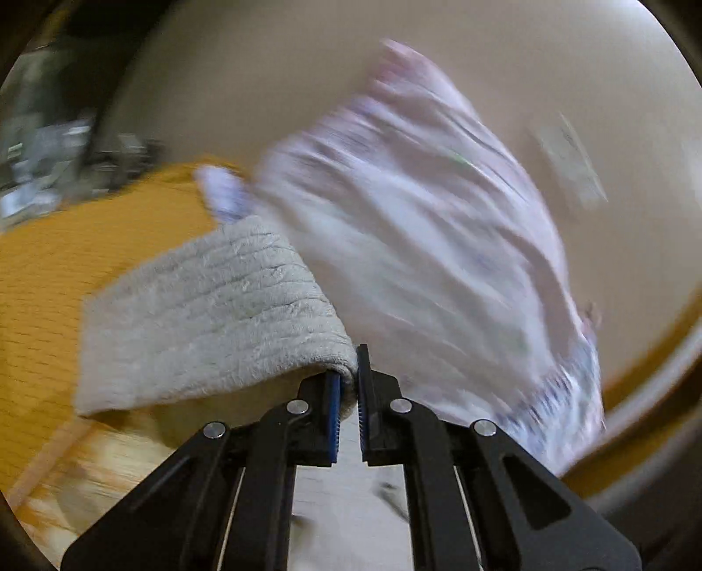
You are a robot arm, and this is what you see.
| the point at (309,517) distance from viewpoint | 15.8 centimetres. |
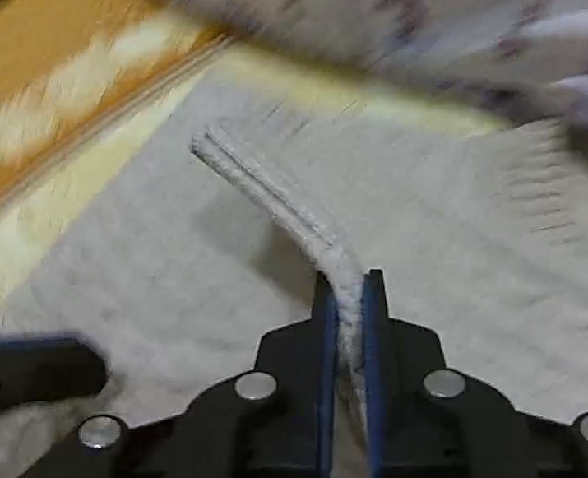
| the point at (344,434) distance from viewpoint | 14.7 centimetres. |
